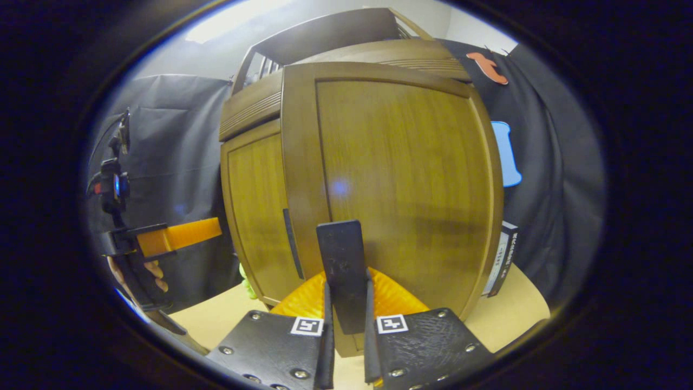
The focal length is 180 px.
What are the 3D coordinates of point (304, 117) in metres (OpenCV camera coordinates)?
(-0.041, -0.086, 0.143)

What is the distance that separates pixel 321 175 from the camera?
0.507ft

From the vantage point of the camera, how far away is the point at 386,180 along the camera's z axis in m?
0.160

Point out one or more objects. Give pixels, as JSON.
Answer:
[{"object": "pale floor", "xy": [520, 309]}]

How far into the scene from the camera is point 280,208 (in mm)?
287

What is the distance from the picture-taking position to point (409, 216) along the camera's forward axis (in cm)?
16.7

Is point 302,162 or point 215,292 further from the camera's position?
point 215,292

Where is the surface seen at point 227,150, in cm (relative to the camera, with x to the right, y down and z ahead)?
(-28.3, -13.0, 32.1)

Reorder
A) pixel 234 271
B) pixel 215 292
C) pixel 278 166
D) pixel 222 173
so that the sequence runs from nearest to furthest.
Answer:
pixel 278 166, pixel 222 173, pixel 215 292, pixel 234 271

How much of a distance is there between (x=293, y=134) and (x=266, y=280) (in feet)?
1.251

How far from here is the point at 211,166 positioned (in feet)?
2.262

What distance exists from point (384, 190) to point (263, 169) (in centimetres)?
23.3

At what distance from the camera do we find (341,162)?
15.7cm

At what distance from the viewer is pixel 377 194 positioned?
0.162 metres

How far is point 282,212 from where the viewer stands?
28.5cm

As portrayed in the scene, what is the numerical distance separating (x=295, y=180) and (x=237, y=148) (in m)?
0.272

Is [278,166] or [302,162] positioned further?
[278,166]

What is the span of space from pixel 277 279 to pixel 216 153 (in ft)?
2.642
